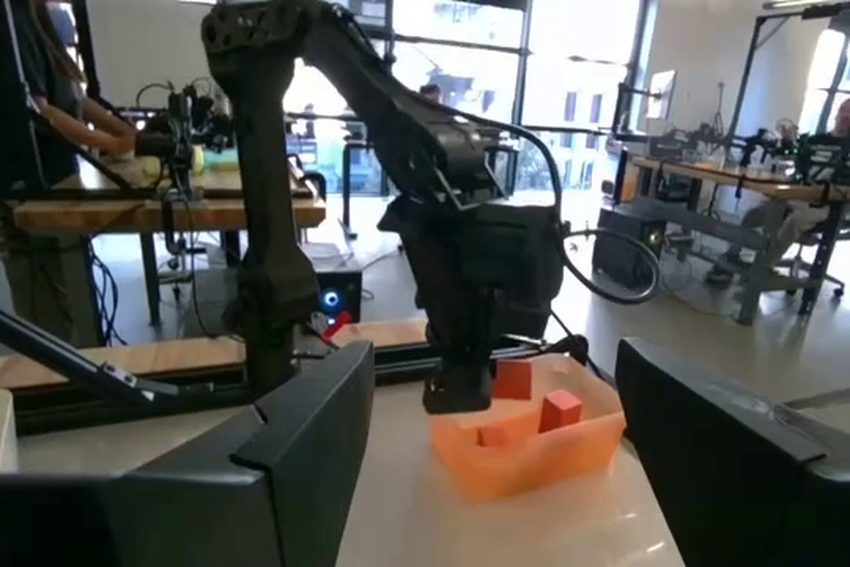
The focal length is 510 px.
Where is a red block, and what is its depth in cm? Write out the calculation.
Pixel: (562, 407)
Edge pixels: (541, 409), (580, 414)
Size in pixels = √((580 − 541)² + (414 − 409)²) = 39 px
True size ≈ 3.9 cm
Depth = focal length × true size ÷ size in pixels = 510 × 3.9 ÷ 39 = 51.0 cm
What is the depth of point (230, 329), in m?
0.558
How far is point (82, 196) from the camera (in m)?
1.402
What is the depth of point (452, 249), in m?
0.391
